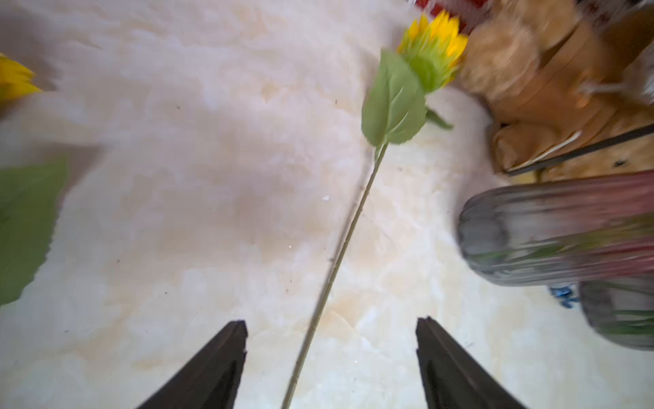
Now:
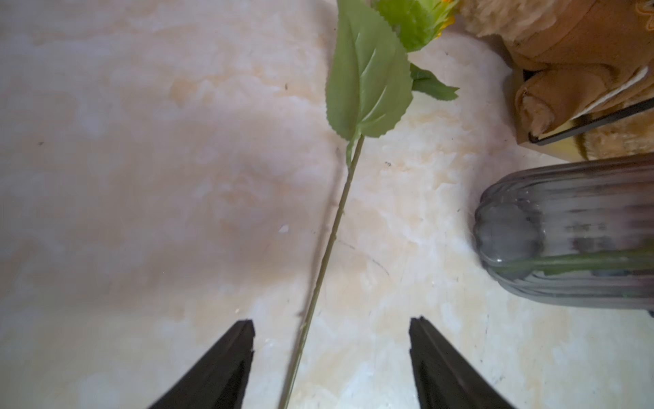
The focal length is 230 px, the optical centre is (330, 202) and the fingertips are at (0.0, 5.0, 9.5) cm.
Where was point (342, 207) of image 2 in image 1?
[368, 190]
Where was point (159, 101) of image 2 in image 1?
[253, 95]
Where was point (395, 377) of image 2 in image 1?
[394, 323]
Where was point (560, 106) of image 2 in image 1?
[523, 149]
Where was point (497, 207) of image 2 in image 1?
[475, 210]
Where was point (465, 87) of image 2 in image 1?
[458, 126]
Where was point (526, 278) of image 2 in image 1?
[494, 266]
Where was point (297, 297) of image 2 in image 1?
[330, 247]
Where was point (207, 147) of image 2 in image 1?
[281, 131]
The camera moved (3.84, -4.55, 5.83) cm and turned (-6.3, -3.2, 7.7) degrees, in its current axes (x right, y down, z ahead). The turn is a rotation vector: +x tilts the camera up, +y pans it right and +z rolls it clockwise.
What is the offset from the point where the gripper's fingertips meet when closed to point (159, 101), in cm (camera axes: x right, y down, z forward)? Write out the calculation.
Match in image 1: (253, 95)
Lens distortion: small
Without the rotation = (253, 95) rotated by (6.3, 3.2, -7.7) degrees = (247, 76)
Parallax in x = 247 - 159 = 88 px
Pixels from centre = 247 - 330 = -83 px
Depth = (focal length * move right - pixels from centre * move ahead) / parallax = (230 * 3.84 - (-83) * 5.83) / 88 = (883.2 - (-483.89)) / 88 = 1367.09 / 88 = 15.5 cm
Right of the camera ~ -11.6 cm
Down from the camera ~ -6.4 cm
Offset = (right, down, depth) - fingertips = (-11.6, -6.4, 15.5) - (0.0, 5.0, 9.5) = (-11.6, -11.4, 6.0) cm
Between the fingers? no
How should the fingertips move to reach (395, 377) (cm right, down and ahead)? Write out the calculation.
Match in image 1: (394, 323)
Lens distortion: small
Without the rotation = (394, 323) rotated by (6.3, 3.2, -7.7) degrees = (418, 284)
Parallax in y = 284 - 377 = -93 px
Pixels from centre = 284 - 202 = 82 px
Depth = (focal length * move down - pixels from centre * move ahead) / parallax = (230 * (-4.55) - 82 * 5.83) / (-93) = (-1046.5 - 478.06) / (-93) = -1524.56 / (-93) = 16.4 cm
Right of the camera ~ 4.7 cm
Down from the camera ~ 11.7 cm
Offset = (right, down, depth) - fingertips = (4.7, 11.7, 16.4) - (0.0, 5.0, 9.5) = (4.7, 6.7, 6.9) cm
Between the fingers? no
